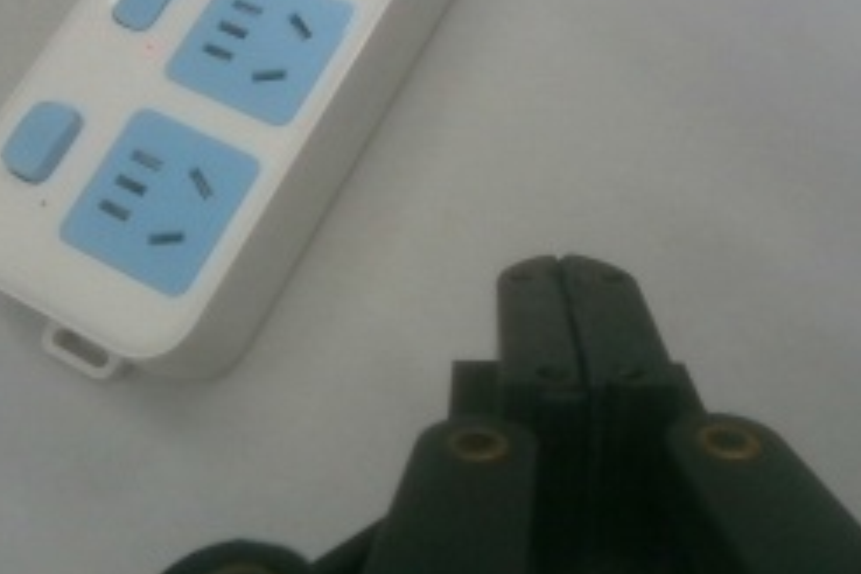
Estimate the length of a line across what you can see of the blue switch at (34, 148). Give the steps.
True span ~ 1.7 cm
Edges: (18, 173), (63, 106)
Span in pixels = sqrt((63 - 18)**2 + (173 - 106)**2) = 81 px
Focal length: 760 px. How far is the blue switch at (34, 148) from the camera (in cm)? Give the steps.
Depth = focal length * true span / span in pixels = 760 * 1.7 / 81 = 16.0 cm
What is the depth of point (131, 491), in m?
0.173
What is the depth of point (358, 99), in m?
0.177
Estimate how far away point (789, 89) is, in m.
0.189
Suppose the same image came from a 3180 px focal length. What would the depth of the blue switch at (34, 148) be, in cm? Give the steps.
Depth = focal length * true span / span in pixels = 3180 * 1.7 / 81 = 66.7 cm
